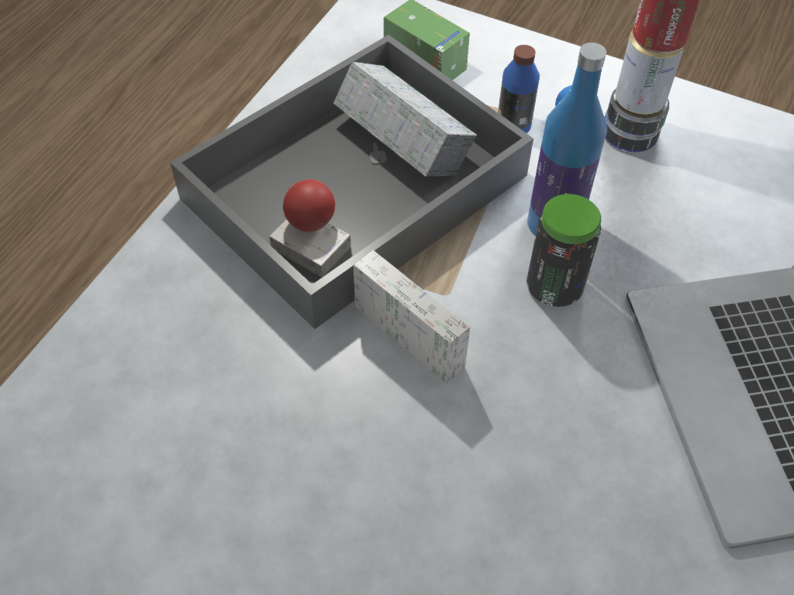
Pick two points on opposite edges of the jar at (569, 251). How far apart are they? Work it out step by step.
Real size ~ 7.4 cm
Endpoints: (534, 241), (592, 258)
Size in the image = sqrt((592 - 534)**2 + (258 - 241)**2) = 60 px
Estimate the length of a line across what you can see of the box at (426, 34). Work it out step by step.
Real size ~ 14.0 cm
Endpoints: (391, 12), (467, 60)
Size in the image = sqrt((467 - 391)**2 + (60 - 12)**2) = 90 px
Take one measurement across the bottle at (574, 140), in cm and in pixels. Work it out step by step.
Real size ~ 7.4 cm
Endpoints: (543, 135), (603, 146)
Size in the image = sqrt((603 - 543)**2 + (146 - 135)**2) = 61 px
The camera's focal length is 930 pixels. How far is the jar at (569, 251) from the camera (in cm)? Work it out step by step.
Depth = focal length * real size / size in the image = 930 * 7.4 / 60 = 114.7 cm
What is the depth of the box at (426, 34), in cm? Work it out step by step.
Depth = focal length * real size / size in the image = 930 * 14.0 / 90 = 144.7 cm
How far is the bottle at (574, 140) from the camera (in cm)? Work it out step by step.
Depth = focal length * real size / size in the image = 930 * 7.4 / 61 = 112.8 cm
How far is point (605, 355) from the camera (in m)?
1.177
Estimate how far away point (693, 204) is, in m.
1.327
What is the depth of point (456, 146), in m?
1.299
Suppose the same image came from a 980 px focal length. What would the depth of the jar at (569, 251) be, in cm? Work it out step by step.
Depth = focal length * real size / size in the image = 980 * 7.4 / 60 = 120.9 cm
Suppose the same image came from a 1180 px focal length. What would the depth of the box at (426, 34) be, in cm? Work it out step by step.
Depth = focal length * real size / size in the image = 1180 * 14.0 / 90 = 183.6 cm
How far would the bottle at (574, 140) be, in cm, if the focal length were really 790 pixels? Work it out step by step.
Depth = focal length * real size / size in the image = 790 * 7.4 / 61 = 95.8 cm
